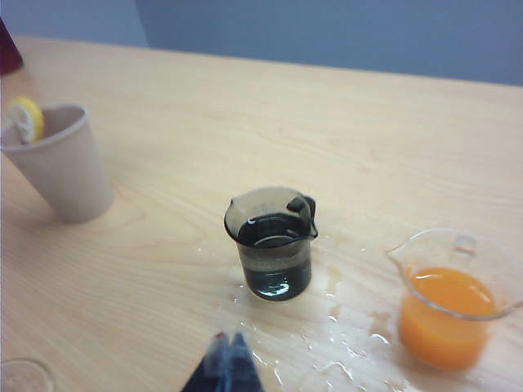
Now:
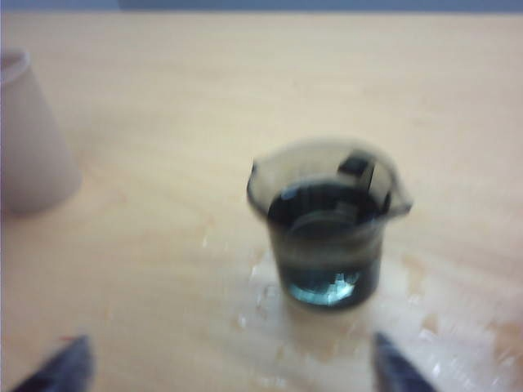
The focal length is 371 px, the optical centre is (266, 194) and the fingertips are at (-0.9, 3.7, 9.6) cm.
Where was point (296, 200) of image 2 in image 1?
[258, 227]
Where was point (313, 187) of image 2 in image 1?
[270, 218]
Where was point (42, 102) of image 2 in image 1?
[92, 143]
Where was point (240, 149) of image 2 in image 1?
[232, 181]
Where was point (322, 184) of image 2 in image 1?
[276, 217]
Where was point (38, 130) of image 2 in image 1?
[89, 163]
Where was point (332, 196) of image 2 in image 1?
[282, 225]
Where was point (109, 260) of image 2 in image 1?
[132, 259]
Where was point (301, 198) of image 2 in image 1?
[262, 225]
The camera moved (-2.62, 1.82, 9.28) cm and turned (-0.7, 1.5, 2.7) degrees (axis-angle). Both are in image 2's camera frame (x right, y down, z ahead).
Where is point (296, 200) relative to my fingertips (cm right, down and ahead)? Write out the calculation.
Same point in image 1: (258, 227)
Lens distortion: small
Corrected for the turn = (258, 227) rotated by (0.7, -1.5, -2.7) degrees = (250, 223)
Parallax in x = 250 - 296 = -46 px
Pixels from centre = 250 - 266 = -16 px
Depth = (focal length * move right - pixels from centre * move ahead) / parallax = (371 * (-2.62) - (-16) * 9.28) / (-46) = (-972.02 - (-148.48)) / (-46) = -823.54 / (-46) = 17.9 cm
Right of the camera = (x - centre x) * depth / focal length = (296 - 266) * 17.9 / 371 = 1.4 cm
Down from the camera = (y - centre y) * depth / focal length = (200 - 194) * 17.9 / 371 = 0.3 cm
Offset = (right, down, depth) - fingertips = (1.4, 0.3, 17.9) - (-0.9, 3.7, 9.6) = (2.3, -3.4, 8.3) cm
Between the fingers? no
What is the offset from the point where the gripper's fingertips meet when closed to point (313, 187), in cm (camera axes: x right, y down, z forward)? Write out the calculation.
Same point in image 1: (270, 218)
Lens distortion: small
Corrected for the turn = (270, 218) rotated by (0.7, -1.5, -2.7) degrees = (261, 213)
Parallax in x = 261 - 313 = -52 px
Pixels from centre = 261 - 266 = -5 px
Depth = (focal length * move right - pixels from centre * move ahead) / parallax = (371 * (-2.62) - (-5) * 9.28) / (-52) = (-972.02 - (-46.4)) / (-52) = -925.62 / (-52) = 17.8 cm
Right of the camera = (x - centre x) * depth / focal length = (313 - 266) * 17.8 / 371 = 2.3 cm
Down from the camera = (y - centre y) * depth / focal length = (187 - 194) * 17.8 / 371 = -0.3 cm
Offset = (right, down, depth) - fingertips = (2.3, -0.3, 17.8) - (-0.9, 3.7, 9.6) = (3.2, -4.0, 8.2) cm
Between the fingers? no
